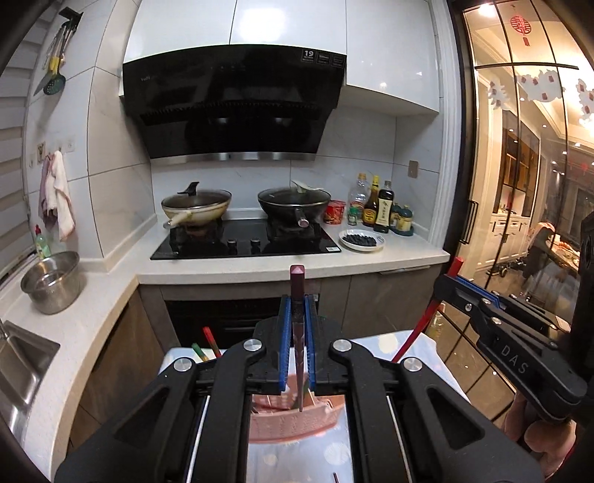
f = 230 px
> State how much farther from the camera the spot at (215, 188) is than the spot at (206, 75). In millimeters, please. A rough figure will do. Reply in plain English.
The depth of the spot at (215, 188) exceeds that of the spot at (206, 75) by 534 millimeters.
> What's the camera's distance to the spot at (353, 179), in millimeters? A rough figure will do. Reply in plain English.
The spot at (353, 179) lies at roughly 1303 millimeters from the camera.
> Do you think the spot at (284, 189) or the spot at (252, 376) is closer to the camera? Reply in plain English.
In the depth comparison of the spot at (284, 189) and the spot at (252, 376), the closer one is the spot at (252, 376).
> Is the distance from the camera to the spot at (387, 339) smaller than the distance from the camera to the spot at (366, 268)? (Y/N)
Y.
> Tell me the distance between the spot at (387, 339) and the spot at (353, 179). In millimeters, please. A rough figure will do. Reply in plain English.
Measured point to point, the spot at (387, 339) and the spot at (353, 179) are 999 millimeters apart.
